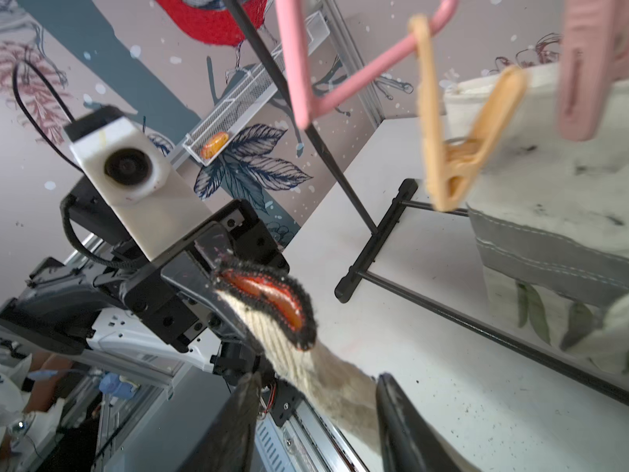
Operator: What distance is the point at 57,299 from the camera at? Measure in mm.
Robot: 335mm
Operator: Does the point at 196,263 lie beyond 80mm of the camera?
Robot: Yes
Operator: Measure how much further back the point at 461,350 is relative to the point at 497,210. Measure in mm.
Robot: 187mm
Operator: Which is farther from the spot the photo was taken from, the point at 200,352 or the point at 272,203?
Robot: The point at 272,203
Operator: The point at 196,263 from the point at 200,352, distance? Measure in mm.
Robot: 337mm
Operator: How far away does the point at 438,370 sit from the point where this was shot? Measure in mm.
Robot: 396mm
